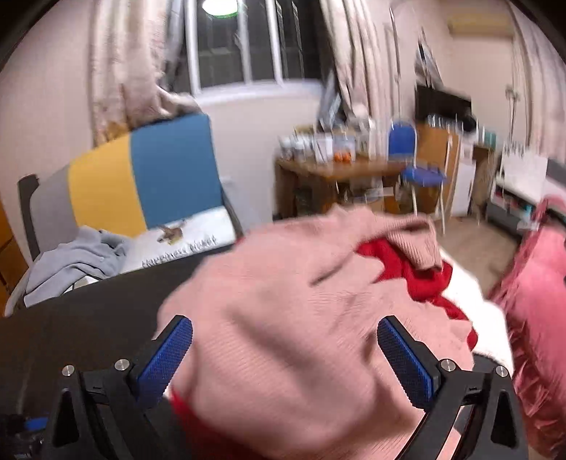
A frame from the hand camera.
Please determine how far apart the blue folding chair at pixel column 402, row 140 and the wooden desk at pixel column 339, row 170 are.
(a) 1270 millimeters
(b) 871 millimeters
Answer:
(b)
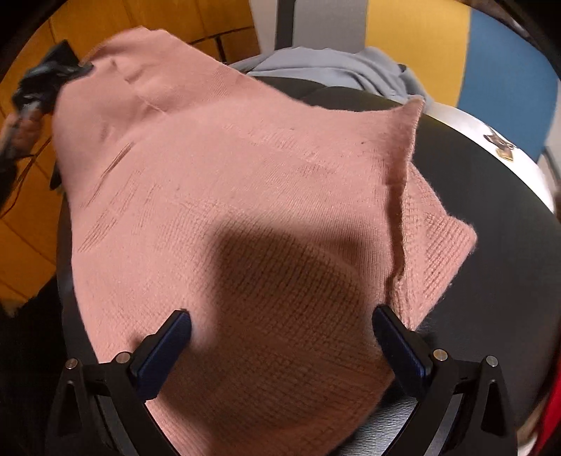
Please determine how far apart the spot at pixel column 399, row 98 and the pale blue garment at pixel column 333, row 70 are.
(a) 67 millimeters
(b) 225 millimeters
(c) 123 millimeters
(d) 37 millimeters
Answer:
(b)
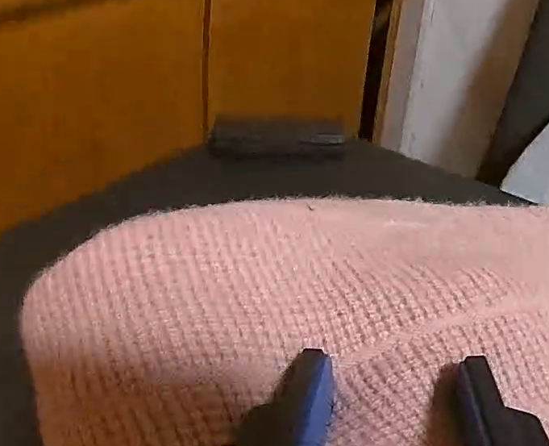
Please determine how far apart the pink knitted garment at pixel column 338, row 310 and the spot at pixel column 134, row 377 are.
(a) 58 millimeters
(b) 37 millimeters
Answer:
(a)
